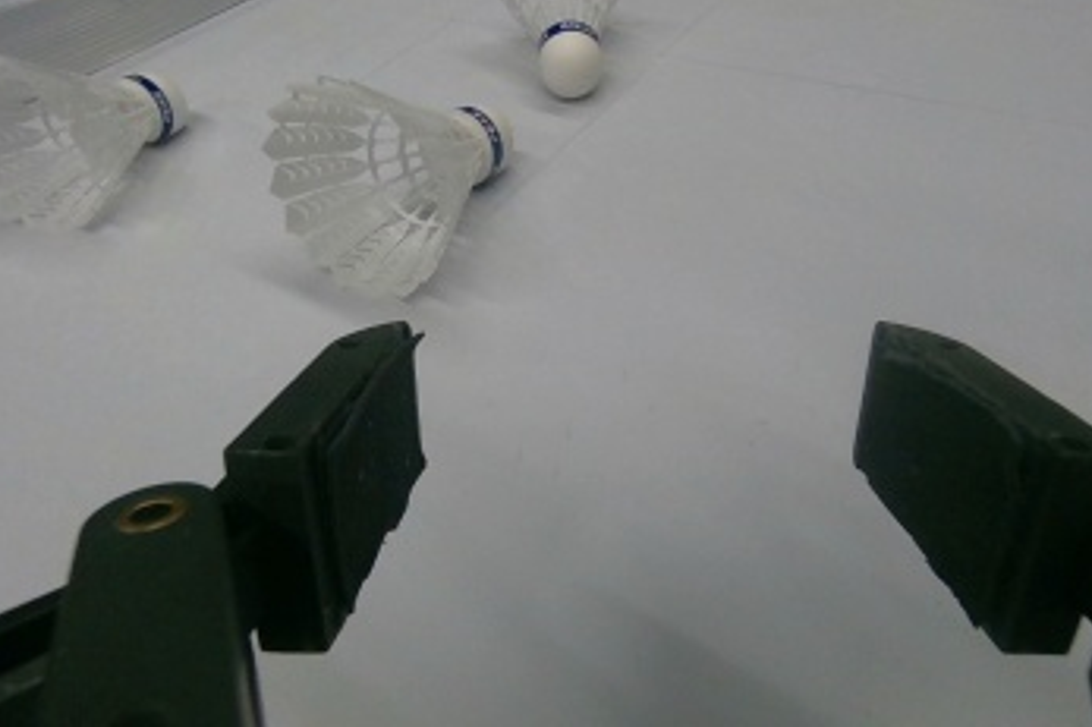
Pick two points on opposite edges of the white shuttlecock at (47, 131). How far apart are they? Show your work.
True size ≈ 5.6 cm
Edges: (34, 227), (56, 75)
Size in pixels = √((56 − 34)² + (227 − 75)²) = 154 px
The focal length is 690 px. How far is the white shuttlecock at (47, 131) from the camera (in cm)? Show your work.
Distance from the camera = focal length × true size ÷ size in pixels = 690 × 5.6 ÷ 154 = 25.1 cm
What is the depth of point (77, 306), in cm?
21.8
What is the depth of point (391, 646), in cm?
13.6
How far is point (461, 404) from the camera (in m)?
0.177
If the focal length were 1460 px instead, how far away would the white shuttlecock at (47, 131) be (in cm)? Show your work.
Distance from the camera = focal length × true size ÷ size in pixels = 1460 × 5.6 ÷ 154 = 53.1 cm
